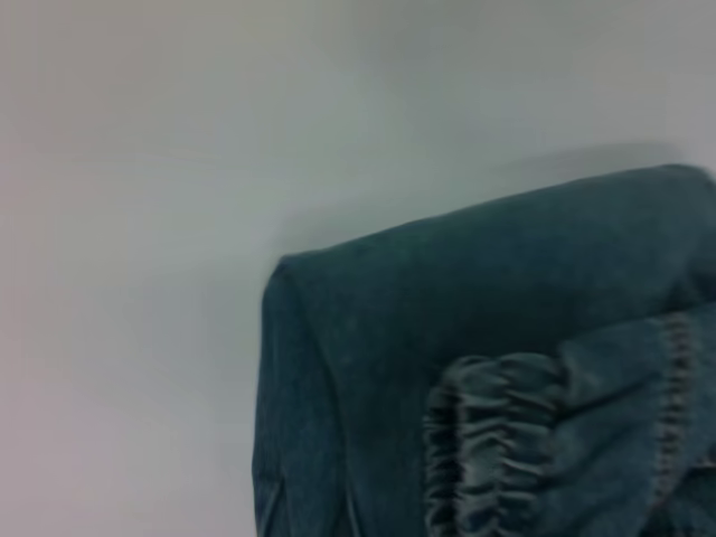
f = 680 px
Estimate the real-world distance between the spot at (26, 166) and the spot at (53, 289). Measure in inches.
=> 1.7
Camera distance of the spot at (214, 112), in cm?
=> 26.2
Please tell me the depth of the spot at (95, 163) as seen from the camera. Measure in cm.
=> 24.6
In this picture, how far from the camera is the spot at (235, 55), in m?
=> 0.265
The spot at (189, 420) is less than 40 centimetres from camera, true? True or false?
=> True
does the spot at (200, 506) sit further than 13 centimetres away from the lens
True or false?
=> True
